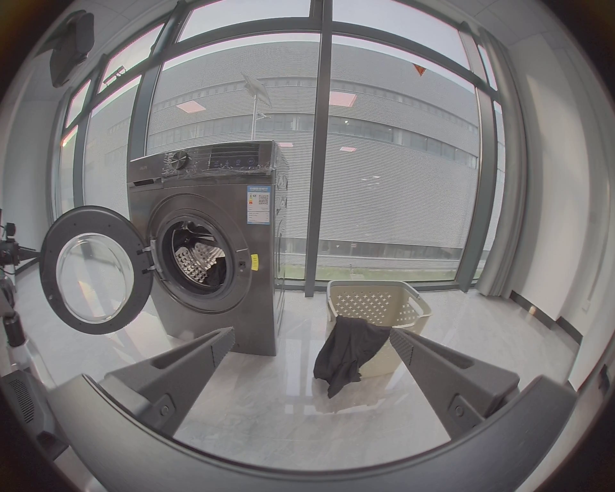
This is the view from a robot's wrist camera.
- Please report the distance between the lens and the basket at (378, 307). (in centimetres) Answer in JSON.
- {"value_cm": 72.9}
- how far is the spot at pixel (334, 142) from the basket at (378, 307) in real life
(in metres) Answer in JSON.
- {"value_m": 0.990}
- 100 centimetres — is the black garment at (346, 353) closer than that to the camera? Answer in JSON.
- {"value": true}
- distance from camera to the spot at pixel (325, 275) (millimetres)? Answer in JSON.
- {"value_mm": 1232}
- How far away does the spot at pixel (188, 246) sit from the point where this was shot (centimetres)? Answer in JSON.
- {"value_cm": 62.6}
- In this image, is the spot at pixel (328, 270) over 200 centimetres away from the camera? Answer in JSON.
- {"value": false}
